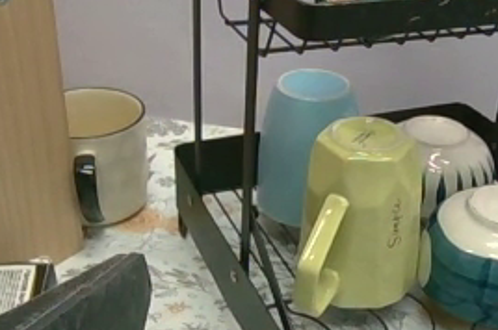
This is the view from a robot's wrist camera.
Facing the camera, which way do I nudge the yellow-green mug near (357, 262) so it gets nearer the cream mug near (108, 141), my right or left? right
To carry something from the yellow-green mug near (357, 262) over to the cream mug near (108, 141), which direction in the camera image does the arm travel, left or right? left
Suppose the gripper picks items starting from the bottom of the frame and working up. Which of the yellow-green mug near (357, 262) or the cream mug near (108, 141) does it pick second? the cream mug
